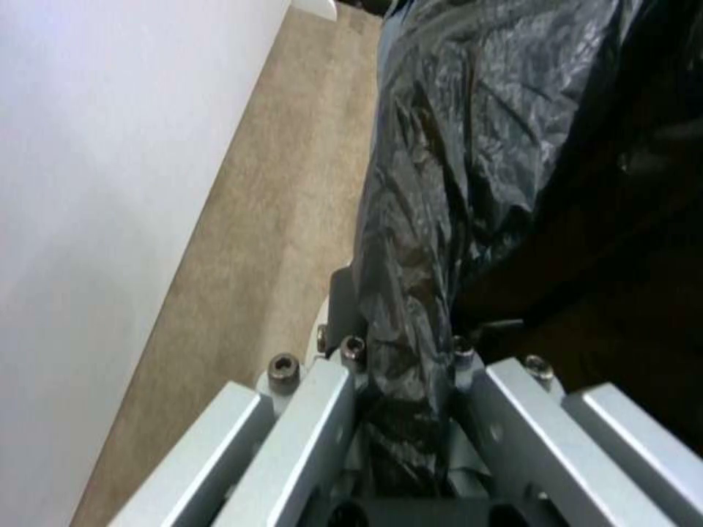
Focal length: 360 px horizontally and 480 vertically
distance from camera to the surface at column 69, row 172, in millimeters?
Its depth is about 277 mm.
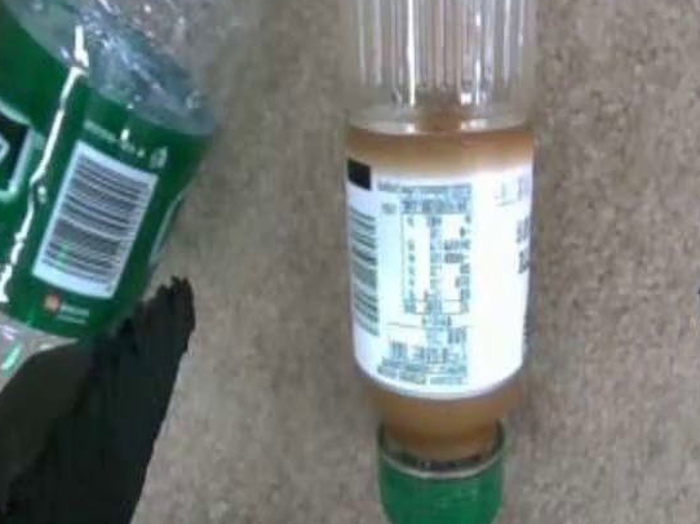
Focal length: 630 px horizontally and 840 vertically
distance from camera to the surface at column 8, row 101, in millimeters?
Its depth is about 161 mm.
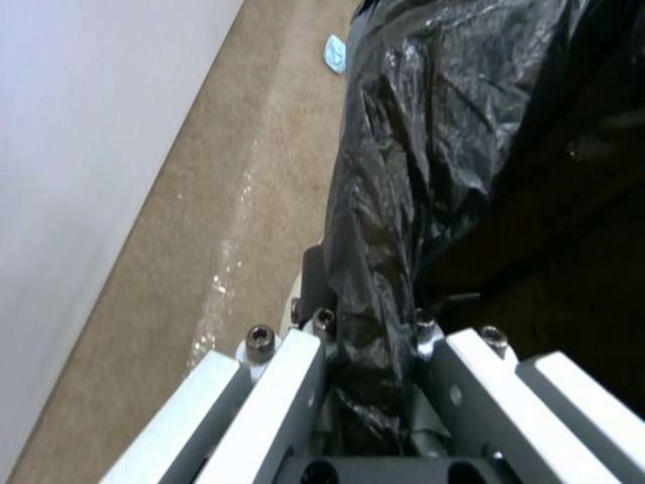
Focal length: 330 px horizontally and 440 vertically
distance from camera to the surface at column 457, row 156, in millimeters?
Its depth is about 109 mm.
